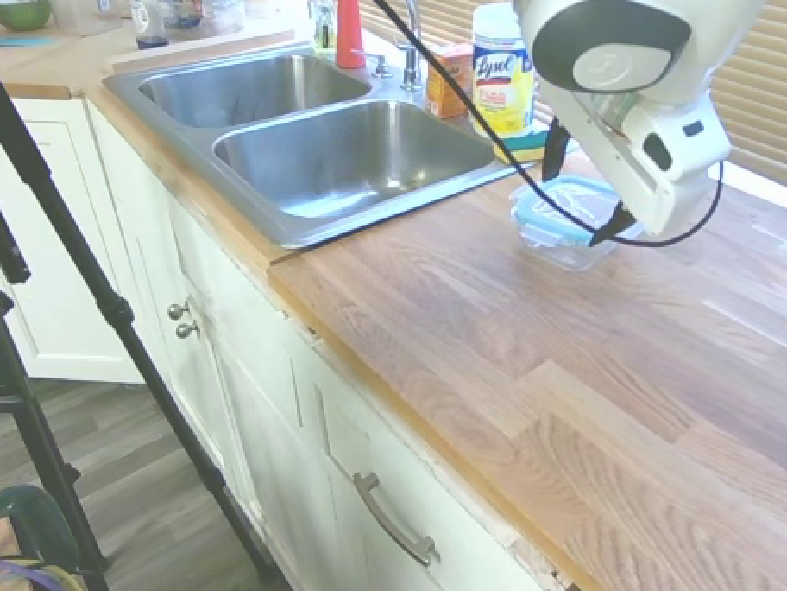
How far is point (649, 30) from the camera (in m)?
0.449
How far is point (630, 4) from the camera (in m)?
0.442
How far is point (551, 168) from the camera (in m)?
0.728
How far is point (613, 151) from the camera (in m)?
0.621
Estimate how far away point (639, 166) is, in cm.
60.2
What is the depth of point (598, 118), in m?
0.628
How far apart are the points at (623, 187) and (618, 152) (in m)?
0.033
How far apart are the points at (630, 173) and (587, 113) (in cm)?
7.1
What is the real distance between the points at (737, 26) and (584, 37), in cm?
11.8
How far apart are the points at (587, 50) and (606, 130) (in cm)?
17.8
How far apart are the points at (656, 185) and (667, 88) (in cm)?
9.7
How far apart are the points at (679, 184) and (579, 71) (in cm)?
15.1
